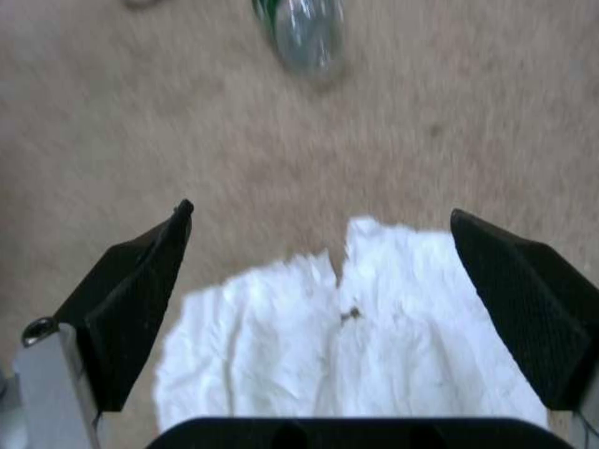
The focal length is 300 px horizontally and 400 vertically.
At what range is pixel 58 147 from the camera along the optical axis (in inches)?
7.77

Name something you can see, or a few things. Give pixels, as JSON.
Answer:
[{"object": "paper", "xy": [349, 350]}]

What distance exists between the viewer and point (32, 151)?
0.191 meters

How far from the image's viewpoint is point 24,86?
20.3 cm

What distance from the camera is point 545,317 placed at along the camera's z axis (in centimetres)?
7.6

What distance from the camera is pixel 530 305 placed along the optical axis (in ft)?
0.264

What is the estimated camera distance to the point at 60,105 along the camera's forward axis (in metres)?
0.202

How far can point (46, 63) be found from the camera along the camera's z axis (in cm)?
21.1

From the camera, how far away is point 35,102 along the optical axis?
7.82 inches
